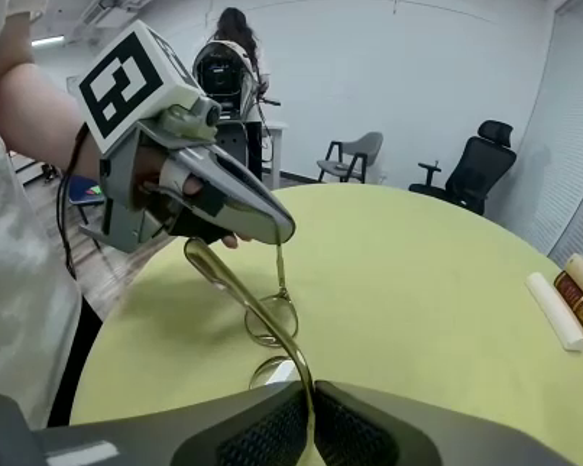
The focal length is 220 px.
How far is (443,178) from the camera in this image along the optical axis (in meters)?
1.888

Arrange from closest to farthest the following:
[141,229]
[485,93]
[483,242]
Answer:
1. [141,229]
2. [483,242]
3. [485,93]

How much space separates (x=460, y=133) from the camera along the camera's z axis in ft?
5.386

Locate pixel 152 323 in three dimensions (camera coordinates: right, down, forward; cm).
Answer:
(-14.7, 8.9, 19.7)

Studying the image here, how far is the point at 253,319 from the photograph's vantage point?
21.1 centimetres

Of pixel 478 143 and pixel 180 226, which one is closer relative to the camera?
pixel 180 226

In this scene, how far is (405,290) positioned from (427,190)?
6.174ft

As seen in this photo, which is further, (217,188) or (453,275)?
(453,275)

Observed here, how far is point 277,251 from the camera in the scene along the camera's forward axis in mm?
288

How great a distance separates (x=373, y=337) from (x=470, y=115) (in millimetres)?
2345

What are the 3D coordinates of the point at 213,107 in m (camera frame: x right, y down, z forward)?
(-0.064, -0.103, 0.167)

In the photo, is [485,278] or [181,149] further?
[485,278]

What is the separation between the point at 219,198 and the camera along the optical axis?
146mm

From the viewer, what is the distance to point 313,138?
2514mm

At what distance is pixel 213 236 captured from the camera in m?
0.204

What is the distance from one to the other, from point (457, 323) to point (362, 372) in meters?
0.152

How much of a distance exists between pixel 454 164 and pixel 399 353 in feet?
7.561

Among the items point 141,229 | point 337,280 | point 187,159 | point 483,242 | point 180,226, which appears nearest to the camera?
point 187,159

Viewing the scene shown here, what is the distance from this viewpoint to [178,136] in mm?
140

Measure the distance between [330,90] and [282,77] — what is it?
24.72 inches

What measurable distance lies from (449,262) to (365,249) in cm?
15.9

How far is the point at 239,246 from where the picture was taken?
32.1 centimetres

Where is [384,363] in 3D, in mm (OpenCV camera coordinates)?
(86, 121, 170)
